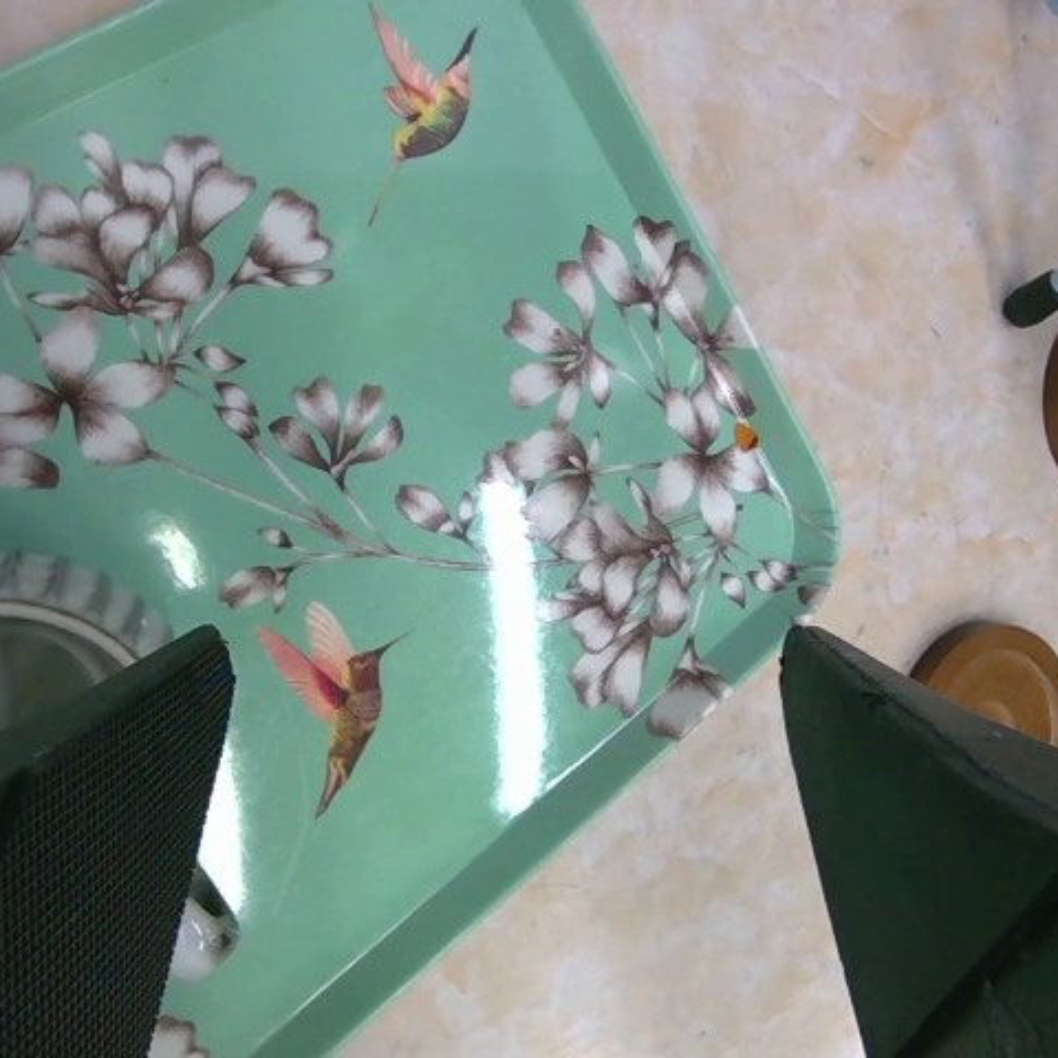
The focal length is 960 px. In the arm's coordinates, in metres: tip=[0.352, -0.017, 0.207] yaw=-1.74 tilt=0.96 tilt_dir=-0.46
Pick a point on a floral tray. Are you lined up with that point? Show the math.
Floral tray: at (78, 329)
Where the gripper would land if lowered vertically: (295, 604)
Offset right in the image ≈ -0.068 m
Offset up in the image ≈ 0.086 m
Image right, in the arm's axes = (cos(yaw), sin(yaw)) = (cos(-1.74), sin(-1.74)) = (-0.168, -0.986)
Image up, in the arm's axes = (-sin(yaw), cos(yaw)) = (0.986, -0.168)
Move = offset right × image right + offset up × image up = -0.068 × (-0.168, -0.986) + 0.086 × (0.986, -0.168) = (0.096, 0.053) m
New position = tip + move = (0.352, -0.017) + (0.096, 0.053) = (0.448, 0.036) m
Length of the move = √(0.096² + 0.053²) = 0.110 m
Lined up (within 0.02 m)? 0.110 ≥ 0.02, so no
